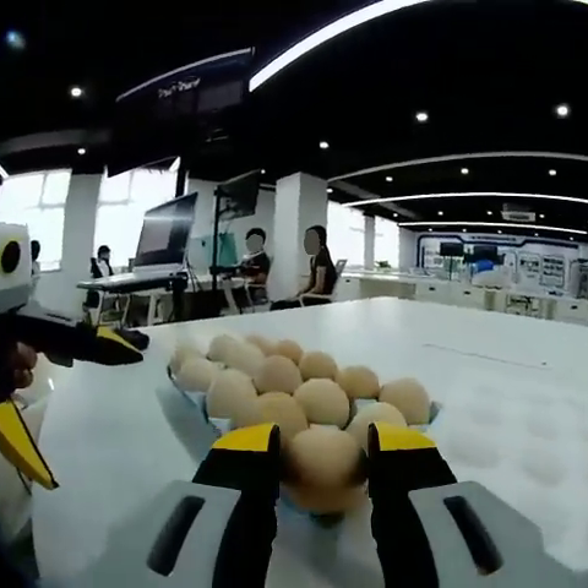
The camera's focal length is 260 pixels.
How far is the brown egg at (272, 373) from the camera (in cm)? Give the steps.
True span: about 3.6 cm
Edge pixels: (257, 372), (301, 376)
Span in pixels = sqrt((301 - 257)^2 + (376 - 372)^2) = 44 px
Distance from the camera = focal length * true span / span in pixels = 260 * 3.6 / 44 = 21.3 cm
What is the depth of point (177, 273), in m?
0.609
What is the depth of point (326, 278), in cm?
228.8
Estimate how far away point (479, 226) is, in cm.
539.8
